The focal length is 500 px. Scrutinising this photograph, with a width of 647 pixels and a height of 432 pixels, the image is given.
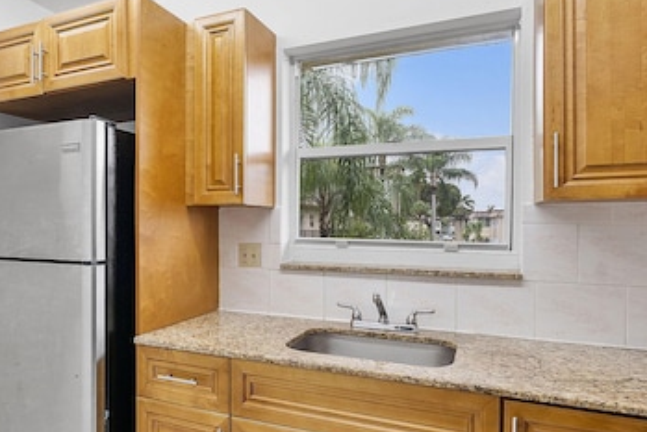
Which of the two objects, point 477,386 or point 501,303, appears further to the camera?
point 501,303

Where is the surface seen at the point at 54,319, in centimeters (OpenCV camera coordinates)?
(-98, 38, 167)

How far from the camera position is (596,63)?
5.46ft

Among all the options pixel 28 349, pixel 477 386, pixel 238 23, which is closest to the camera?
pixel 477 386

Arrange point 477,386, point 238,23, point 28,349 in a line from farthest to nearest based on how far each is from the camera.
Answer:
point 238,23, point 28,349, point 477,386

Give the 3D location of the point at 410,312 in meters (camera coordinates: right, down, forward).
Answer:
(0.33, 0.40, 2.15)

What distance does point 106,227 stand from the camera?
1706 millimetres

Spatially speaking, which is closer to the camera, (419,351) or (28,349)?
(28,349)

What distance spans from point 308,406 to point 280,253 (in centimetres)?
87

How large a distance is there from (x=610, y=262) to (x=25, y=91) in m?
2.38

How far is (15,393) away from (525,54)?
2352 mm

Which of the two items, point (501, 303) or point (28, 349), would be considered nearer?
point (28, 349)

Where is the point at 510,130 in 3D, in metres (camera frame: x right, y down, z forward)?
(0.72, -0.34, 2.19)

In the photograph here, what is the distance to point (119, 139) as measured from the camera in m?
1.78

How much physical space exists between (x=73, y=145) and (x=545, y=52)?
159 cm

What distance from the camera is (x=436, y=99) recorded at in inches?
89.8

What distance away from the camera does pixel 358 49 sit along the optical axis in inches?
92.6

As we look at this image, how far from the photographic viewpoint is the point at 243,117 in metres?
2.02

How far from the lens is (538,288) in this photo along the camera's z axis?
6.64 ft

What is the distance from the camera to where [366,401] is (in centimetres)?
153

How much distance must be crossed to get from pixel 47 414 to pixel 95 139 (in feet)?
3.37

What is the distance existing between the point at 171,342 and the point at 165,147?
77 cm

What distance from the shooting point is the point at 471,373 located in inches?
59.6
